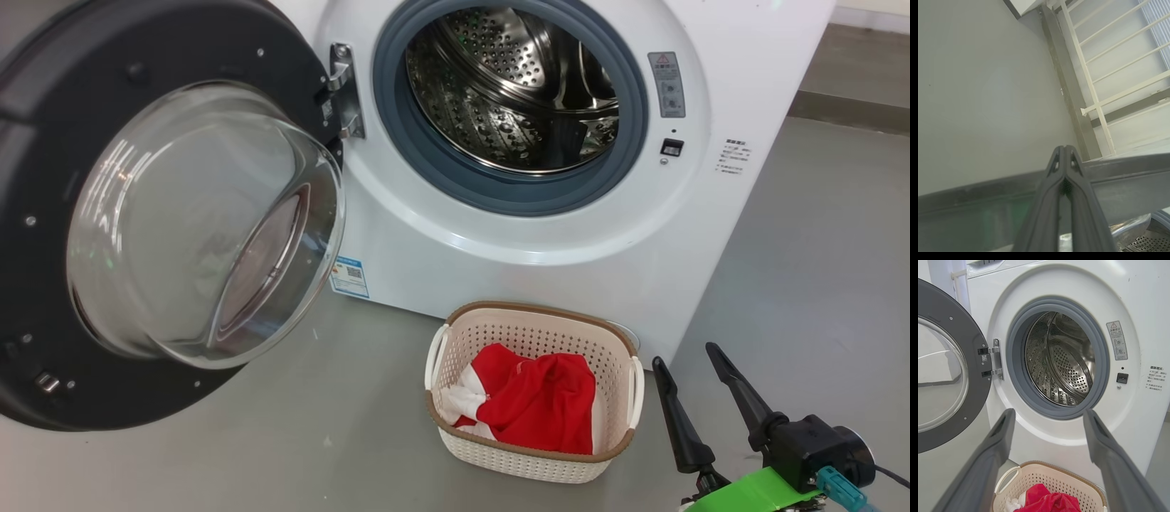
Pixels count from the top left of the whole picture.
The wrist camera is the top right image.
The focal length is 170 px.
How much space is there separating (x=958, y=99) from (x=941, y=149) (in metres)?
0.20

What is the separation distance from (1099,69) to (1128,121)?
1.411 ft

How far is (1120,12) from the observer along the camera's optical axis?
108.6 cm

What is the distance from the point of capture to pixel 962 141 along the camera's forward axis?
67.9 centimetres

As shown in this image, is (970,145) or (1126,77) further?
(1126,77)

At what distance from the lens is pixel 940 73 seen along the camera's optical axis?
0.67 metres

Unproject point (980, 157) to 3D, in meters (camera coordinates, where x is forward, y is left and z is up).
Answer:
(0.720, 0.250, -0.126)

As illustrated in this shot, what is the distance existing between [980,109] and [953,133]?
0.16 metres

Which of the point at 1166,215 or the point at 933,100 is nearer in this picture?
the point at 1166,215

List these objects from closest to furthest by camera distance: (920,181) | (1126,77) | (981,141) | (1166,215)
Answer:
(1166,215)
(920,181)
(981,141)
(1126,77)

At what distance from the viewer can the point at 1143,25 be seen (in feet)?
3.26

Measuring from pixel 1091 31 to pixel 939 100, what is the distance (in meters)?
1.12

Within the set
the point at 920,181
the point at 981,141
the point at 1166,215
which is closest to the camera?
the point at 1166,215

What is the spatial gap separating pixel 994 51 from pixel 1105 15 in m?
0.84

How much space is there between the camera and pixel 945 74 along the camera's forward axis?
686mm

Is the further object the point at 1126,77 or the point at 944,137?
the point at 1126,77

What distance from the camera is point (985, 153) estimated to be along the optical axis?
74.2 centimetres

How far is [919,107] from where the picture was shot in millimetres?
588

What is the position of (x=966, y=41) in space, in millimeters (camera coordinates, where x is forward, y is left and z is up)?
(795, 347, 379)

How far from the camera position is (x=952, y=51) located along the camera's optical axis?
727 millimetres

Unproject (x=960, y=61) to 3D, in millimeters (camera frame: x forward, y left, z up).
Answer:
(746, 348, 269)

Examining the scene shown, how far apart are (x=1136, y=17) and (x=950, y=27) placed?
3.511ft

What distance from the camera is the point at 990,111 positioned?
2.676 feet
